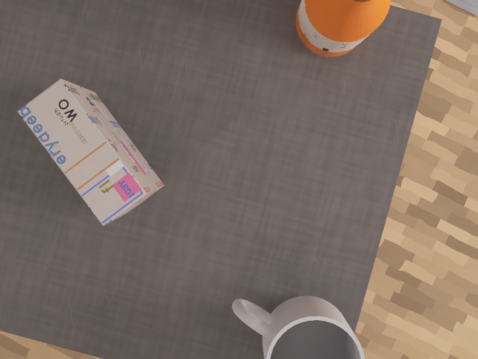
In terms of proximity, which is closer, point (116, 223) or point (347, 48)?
point (347, 48)

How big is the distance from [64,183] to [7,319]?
0.416 feet

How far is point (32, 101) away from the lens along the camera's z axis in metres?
0.687

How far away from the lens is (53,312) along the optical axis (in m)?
0.859

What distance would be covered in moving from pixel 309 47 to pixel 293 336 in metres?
0.246

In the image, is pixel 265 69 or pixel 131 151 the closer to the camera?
pixel 131 151

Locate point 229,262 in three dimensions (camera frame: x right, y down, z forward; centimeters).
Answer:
(-0.8, 7.1, 85.8)

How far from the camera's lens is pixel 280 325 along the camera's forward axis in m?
0.772

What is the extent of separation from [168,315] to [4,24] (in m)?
0.284

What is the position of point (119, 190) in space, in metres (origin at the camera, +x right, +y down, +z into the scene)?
(-0.082, 0.007, 0.689)

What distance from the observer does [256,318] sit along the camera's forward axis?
30.34 inches

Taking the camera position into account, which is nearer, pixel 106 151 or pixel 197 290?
pixel 106 151

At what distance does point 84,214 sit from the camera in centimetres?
85.7

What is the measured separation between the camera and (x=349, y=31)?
70.3 centimetres

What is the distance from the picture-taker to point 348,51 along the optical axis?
850 millimetres

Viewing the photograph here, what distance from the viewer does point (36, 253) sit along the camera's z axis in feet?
2.814

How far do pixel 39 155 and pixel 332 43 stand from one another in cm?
27.4
